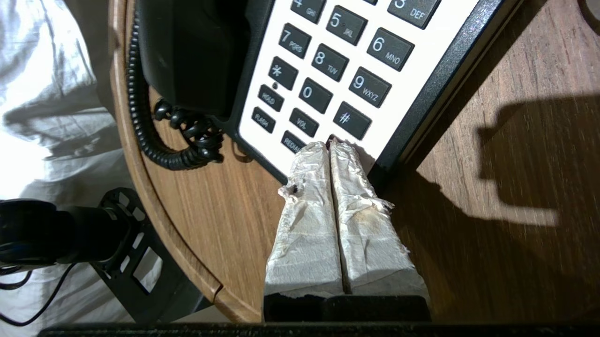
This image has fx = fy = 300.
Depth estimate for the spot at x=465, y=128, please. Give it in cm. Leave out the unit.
13

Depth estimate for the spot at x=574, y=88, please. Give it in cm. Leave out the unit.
11

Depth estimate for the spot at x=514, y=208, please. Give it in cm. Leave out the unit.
13

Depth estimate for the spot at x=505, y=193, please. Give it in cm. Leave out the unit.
13

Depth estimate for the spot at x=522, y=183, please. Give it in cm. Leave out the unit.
13

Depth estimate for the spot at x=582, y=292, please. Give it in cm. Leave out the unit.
12

